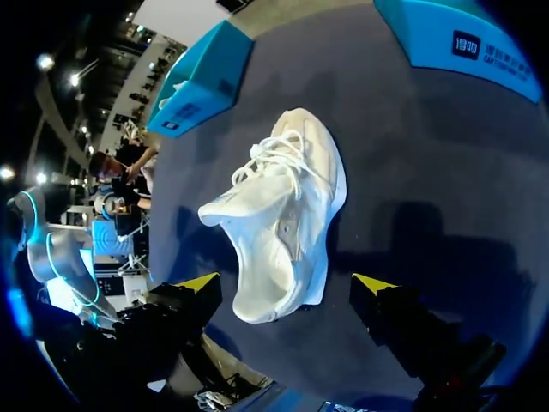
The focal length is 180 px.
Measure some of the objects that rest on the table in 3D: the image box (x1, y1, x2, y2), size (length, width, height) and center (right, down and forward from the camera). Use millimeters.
white sneaker: [198, 108, 347, 324]; [253, 105, 159]; [5, -2, 199] mm

